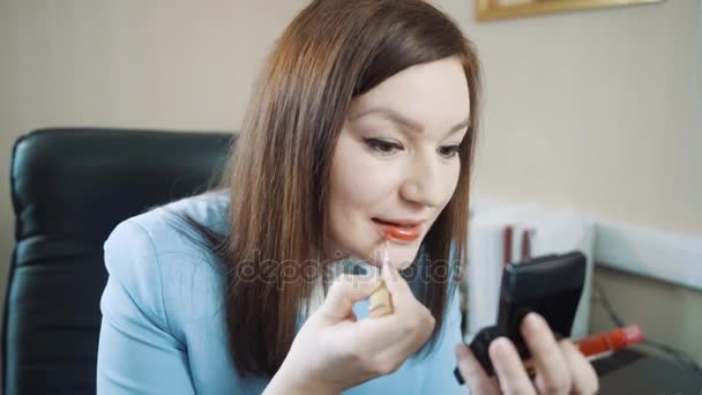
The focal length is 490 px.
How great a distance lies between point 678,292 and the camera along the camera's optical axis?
2.65ft

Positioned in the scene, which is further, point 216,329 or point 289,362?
point 216,329

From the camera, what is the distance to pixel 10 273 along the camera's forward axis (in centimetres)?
56

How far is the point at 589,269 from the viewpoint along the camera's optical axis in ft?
2.85

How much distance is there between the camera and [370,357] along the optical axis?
0.34 meters

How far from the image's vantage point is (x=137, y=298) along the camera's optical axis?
450 mm

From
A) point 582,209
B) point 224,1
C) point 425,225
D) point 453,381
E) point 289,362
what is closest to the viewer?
point 289,362

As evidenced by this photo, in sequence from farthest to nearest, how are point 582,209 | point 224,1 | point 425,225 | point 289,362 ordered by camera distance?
1. point 582,209
2. point 224,1
3. point 425,225
4. point 289,362

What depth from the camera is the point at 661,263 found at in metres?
0.81

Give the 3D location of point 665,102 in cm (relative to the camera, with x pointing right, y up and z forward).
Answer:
(50, 15, 77)

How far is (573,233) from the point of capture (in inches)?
33.5

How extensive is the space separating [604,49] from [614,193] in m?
0.25

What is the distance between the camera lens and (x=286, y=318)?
0.48 meters

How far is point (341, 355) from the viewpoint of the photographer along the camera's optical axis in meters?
0.35

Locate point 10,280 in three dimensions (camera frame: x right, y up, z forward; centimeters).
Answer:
(-39, -9, 56)

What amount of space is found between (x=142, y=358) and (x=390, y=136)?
0.97ft

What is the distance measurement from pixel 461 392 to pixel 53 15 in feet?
2.24

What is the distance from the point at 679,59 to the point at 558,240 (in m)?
0.34

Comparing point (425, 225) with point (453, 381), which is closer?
point (425, 225)

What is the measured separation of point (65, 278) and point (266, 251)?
27 cm

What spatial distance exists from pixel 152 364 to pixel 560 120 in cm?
81

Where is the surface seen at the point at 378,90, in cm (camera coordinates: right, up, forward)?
(2, 9, 41)
